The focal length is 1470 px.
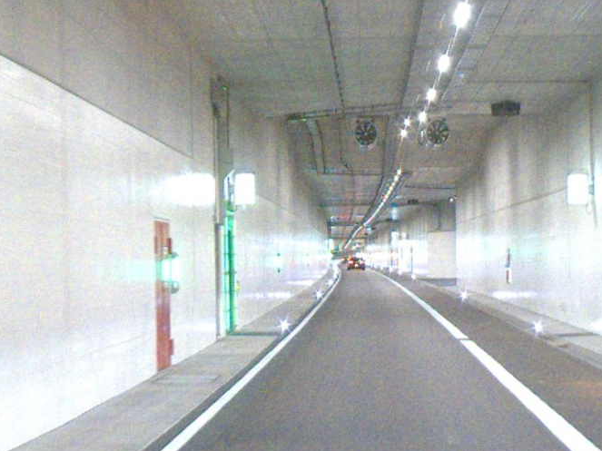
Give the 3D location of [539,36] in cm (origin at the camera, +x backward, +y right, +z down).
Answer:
(-2399, 393, -297)

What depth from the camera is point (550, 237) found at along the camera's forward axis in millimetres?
37292

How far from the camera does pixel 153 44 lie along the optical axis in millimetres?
19908

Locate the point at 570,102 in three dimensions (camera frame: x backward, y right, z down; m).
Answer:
(-33.09, 6.14, -2.67)

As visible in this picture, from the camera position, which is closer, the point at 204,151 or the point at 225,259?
the point at 204,151

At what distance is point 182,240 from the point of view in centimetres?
2226

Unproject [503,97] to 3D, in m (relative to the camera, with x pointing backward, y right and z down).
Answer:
(-33.83, 4.70, -2.83)

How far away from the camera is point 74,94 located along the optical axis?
14515mm

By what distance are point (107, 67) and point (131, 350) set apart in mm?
3360

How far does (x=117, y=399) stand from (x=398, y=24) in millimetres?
8798

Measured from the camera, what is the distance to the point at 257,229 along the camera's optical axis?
38.1 m

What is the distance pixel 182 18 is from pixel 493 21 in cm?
457

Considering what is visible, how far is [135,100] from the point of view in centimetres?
1840

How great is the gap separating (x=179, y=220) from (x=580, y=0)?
22.0ft

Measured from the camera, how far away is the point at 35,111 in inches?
508

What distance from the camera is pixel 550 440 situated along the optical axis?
41.1 ft

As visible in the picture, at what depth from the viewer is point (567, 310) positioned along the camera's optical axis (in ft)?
111

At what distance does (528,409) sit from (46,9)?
6.17 meters

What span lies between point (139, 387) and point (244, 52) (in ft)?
30.1
